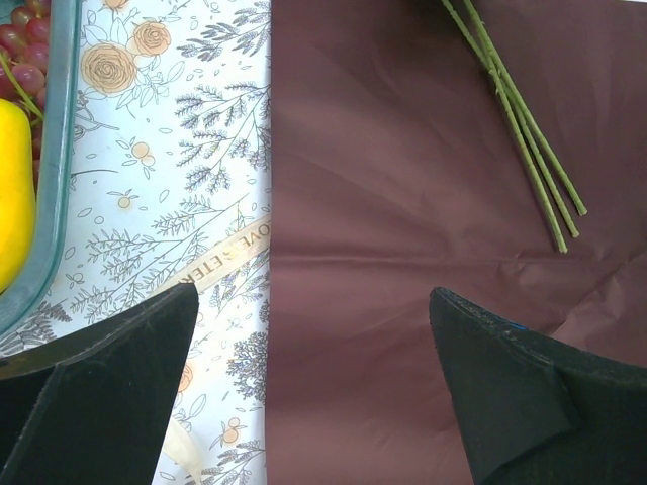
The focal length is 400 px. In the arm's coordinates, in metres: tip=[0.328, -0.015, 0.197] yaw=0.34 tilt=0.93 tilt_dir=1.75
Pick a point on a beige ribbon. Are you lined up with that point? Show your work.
Beige ribbon: at (250, 241)
Spot straight below the gripper: (266, 275)
Offset right in the picture ≈ -0.013 m
Offset up in the picture ≈ 0.027 m
Picture right, in the arm's axes = (cos(yaw), sin(yaw)) = (cos(0.34), sin(0.34)) = (0.943, 0.333)
Picture up, in the arm's axes = (-sin(yaw), cos(yaw)) = (-0.333, 0.943)
Move = offset right · picture right + offset up · picture up = -0.013 · (0.943, 0.333) + 0.027 · (-0.333, 0.943) = (-0.021, 0.021) m
Target = tip + move = (0.328, -0.015) + (-0.021, 0.021) = (0.307, 0.006) m
Distance to move = √((-0.021)² + 0.021²) = 0.030 m
Lined up (within 0.02 m)? 0.030 ≥ 0.02, so no
